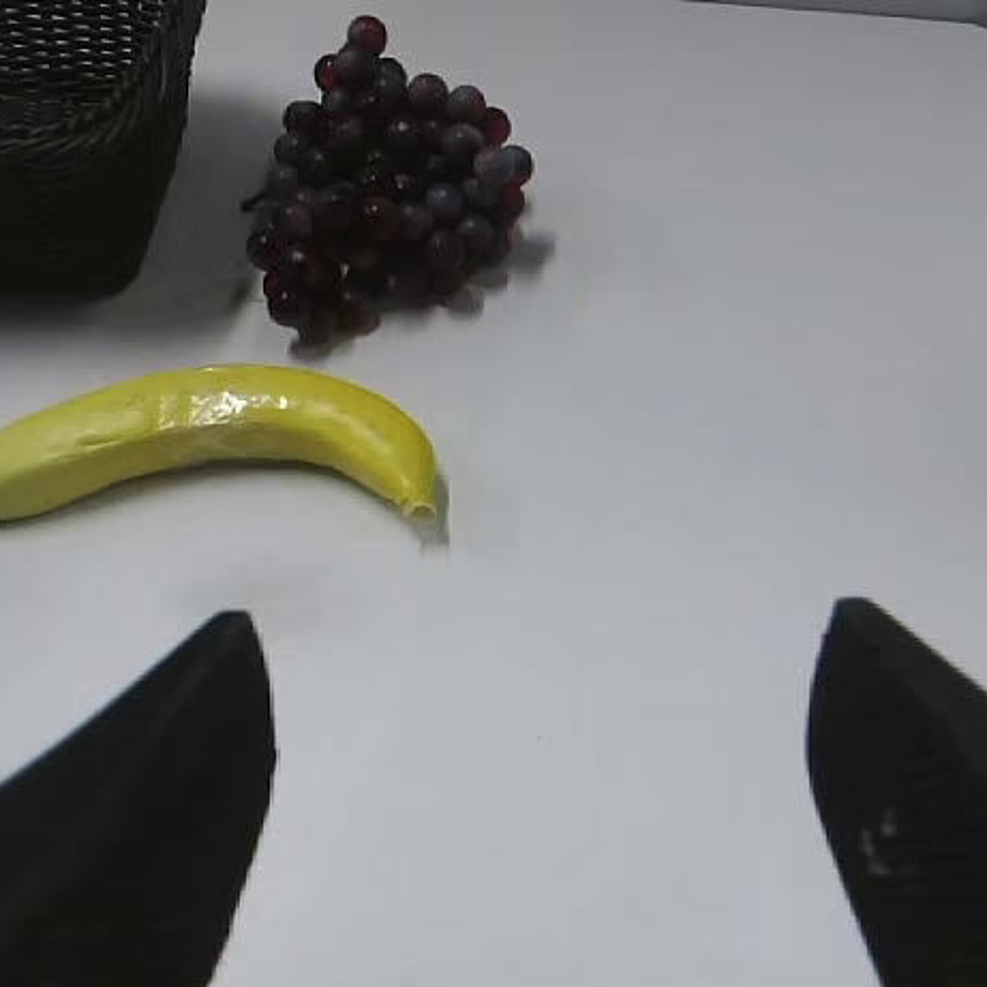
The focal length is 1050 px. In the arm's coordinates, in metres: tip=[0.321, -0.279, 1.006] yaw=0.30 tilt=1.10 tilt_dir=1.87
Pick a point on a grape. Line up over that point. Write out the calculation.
Grape: pixel (386, 180)
Spot straight below the gripper: below the image
Offset right in the image ~ -0.068 m
Offset up in the image ~ 0.359 m
Image right, in the arm's axes = (cos(yaw), sin(yaw)) = (cos(0.30), sin(0.30)) = (0.955, 0.296)
Image up, in the arm's axes = (-sin(yaw), cos(yaw)) = (-0.296, 0.955)
Move = offset right * image right + offset up * image up = -0.068 * (0.955, 0.296) + 0.359 * (-0.296, 0.955) = (-0.171, 0.323) m
Target = tip + move = (0.321, -0.279) + (-0.171, 0.323) = (0.150, 0.044) m
Distance to move = sqrt((-0.171)**2 + 0.323**2) = 0.365 m
Lined up before moving (within 0.02 m)? 0.365 >= 0.02, so no
